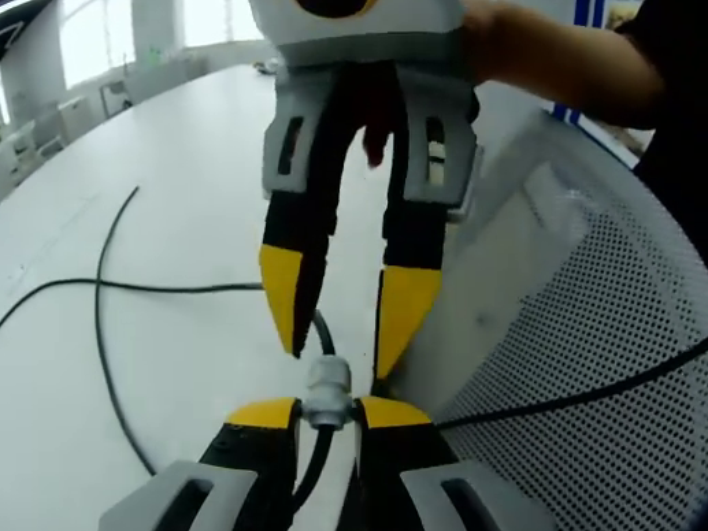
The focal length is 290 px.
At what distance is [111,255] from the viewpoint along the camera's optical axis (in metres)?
0.301

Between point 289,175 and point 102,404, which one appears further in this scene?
point 102,404

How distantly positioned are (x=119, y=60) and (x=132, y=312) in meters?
3.412

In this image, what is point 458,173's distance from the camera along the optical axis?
9.2 centimetres

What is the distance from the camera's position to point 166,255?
1.029 ft

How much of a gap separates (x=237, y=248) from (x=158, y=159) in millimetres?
386

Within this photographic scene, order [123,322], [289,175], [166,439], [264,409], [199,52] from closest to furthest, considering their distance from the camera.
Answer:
[264,409]
[289,175]
[166,439]
[123,322]
[199,52]

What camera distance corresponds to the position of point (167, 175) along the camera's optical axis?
448 millimetres

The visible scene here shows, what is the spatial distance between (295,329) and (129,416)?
0.216 metres

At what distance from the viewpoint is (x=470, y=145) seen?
3.51 inches

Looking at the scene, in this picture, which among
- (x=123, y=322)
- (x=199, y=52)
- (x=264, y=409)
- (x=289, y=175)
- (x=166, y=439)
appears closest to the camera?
(x=264, y=409)

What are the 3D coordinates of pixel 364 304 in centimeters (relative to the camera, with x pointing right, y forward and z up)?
(1.2, 30.1, -4.1)

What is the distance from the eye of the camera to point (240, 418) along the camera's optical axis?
0.267 ft

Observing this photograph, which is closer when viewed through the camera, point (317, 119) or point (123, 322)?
point (317, 119)

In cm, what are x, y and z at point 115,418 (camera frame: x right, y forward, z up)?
(-21.5, 17.0, -14.3)

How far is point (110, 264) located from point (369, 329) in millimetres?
348

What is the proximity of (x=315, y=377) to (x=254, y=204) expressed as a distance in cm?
34.3

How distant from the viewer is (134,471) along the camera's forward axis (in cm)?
14.3

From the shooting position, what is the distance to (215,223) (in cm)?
36.4

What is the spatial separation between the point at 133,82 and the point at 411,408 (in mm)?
1621

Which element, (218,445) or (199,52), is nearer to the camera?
(218,445)

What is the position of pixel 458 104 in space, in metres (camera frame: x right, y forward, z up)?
(0.039, 0.089, 0.058)

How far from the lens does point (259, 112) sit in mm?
718
